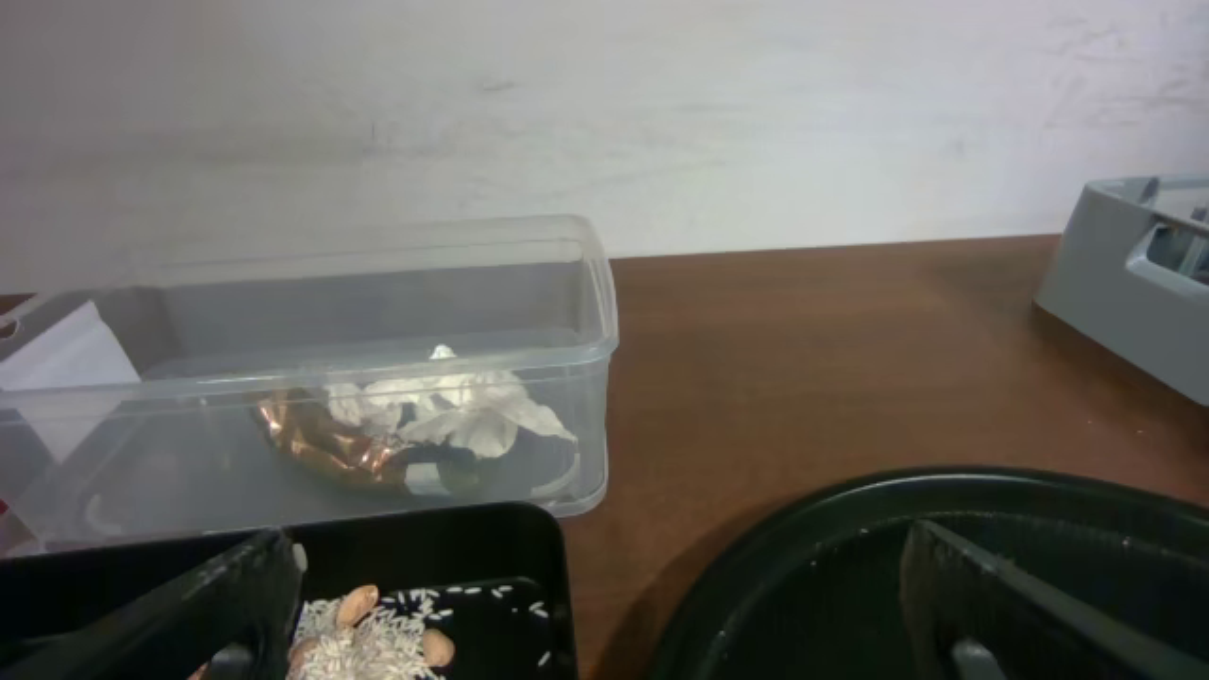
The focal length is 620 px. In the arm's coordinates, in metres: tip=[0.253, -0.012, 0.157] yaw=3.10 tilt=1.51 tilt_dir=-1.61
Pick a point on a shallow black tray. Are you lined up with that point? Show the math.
Shallow black tray: pixel (484, 546)
Where the gripper would land if lowered straight down: below the picture
Error right in the picture ≈ -0.060 m
Error up in the picture ≈ 0.134 m
Picture right, in the arm's axes = (cos(yaw), sin(yaw)) = (cos(3.10), sin(3.10)) = (-0.999, 0.042)
Picture up, in the arm's axes = (-sin(yaw), cos(yaw)) = (-0.042, -0.999)
Move = error right × picture right + error up × picture up = -0.060 × (-0.999, 0.042) + 0.134 × (-0.042, -0.999) = (0.054, -0.136) m
Target = tip + move = (0.253, -0.012) + (0.054, -0.136) = (0.307, -0.148) m
Length of the move = √(0.054² + (-0.136)²) = 0.146 m
Lined up (within 0.02 m)? 0.146 ≥ 0.02, so no
